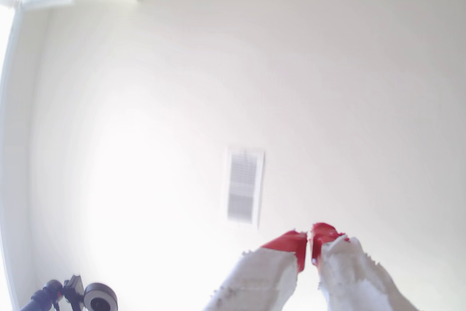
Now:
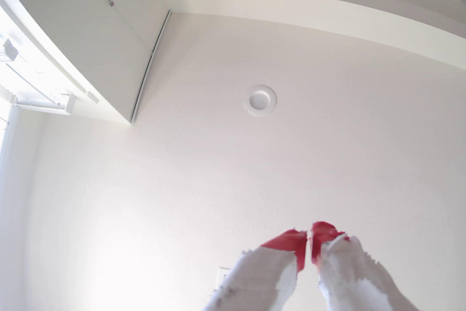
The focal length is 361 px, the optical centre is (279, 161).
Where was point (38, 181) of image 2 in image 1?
[40, 76]
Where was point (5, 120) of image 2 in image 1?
[9, 28]
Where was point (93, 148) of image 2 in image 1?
[98, 31]
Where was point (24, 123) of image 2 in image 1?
[27, 24]
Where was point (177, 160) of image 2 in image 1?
[184, 32]
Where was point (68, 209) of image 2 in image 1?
[71, 96]
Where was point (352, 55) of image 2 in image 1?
out of view
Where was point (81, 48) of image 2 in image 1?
out of view
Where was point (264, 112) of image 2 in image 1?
out of view
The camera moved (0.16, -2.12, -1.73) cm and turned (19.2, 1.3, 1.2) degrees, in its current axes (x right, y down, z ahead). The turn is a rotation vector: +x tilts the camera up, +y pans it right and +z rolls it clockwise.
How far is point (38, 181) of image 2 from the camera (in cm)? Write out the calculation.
Match in image 1: (40, 76)
Lens distortion: too large to triangulate
Depth: about 63.8 cm
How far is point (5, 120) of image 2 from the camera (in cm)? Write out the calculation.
Match in image 1: (9, 28)
Lens distortion: too large to triangulate
Depth: about 58.4 cm
